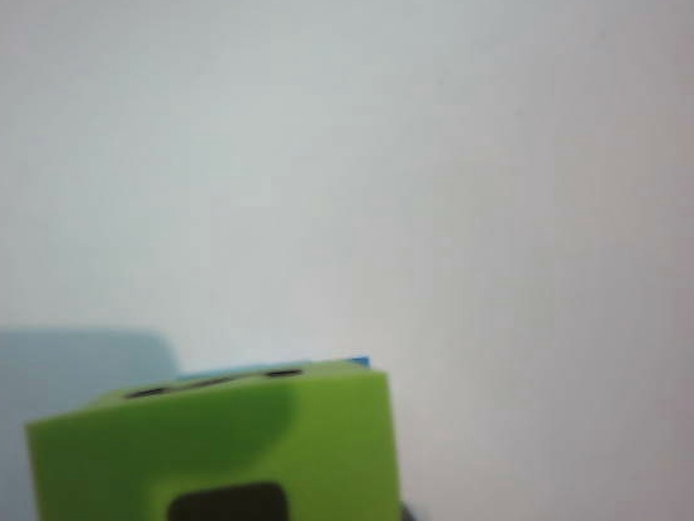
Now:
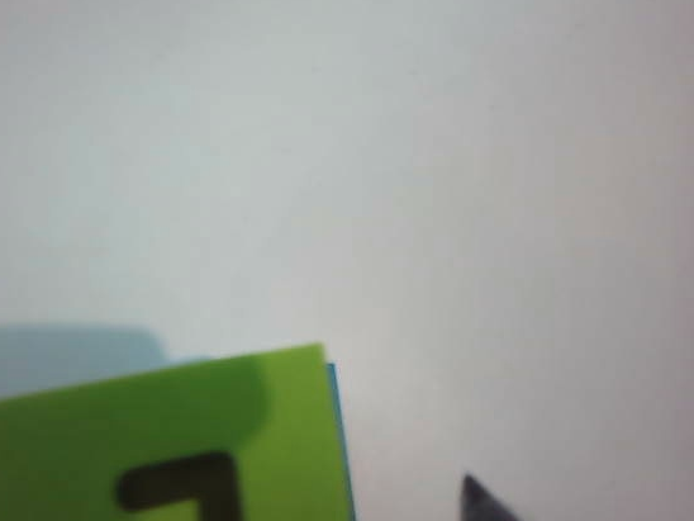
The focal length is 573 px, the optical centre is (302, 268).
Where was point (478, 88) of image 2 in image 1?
[501, 95]
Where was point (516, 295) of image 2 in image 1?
[539, 296]
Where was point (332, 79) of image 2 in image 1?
[361, 88]
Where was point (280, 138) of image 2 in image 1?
[311, 145]
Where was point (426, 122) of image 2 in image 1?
[451, 128]
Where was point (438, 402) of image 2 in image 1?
[464, 398]
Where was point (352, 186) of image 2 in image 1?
[380, 191]
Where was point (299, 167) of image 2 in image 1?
[330, 173]
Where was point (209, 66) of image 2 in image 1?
[244, 77]
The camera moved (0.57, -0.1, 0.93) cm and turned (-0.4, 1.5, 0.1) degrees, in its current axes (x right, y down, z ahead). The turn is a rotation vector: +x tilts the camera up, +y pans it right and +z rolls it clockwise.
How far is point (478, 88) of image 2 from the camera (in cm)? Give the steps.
Match in image 1: (501, 95)
Lens distortion: small
Corrected for the turn = (501, 95) rotated by (0.4, -1.5, -0.1) degrees = (484, 92)
Shift in x = 484 - 478 = 6 px, too small to triangulate
Depth ≈ 22.5 cm
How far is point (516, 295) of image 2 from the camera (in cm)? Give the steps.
Match in image 1: (539, 296)
Lens distortion: small
Corrected for the turn = (539, 296) rotated by (0.4, -1.5, -0.1) degrees = (522, 291)
Shift in x = 522 - 516 = 6 px, too small to triangulate
Depth ≈ 20.9 cm
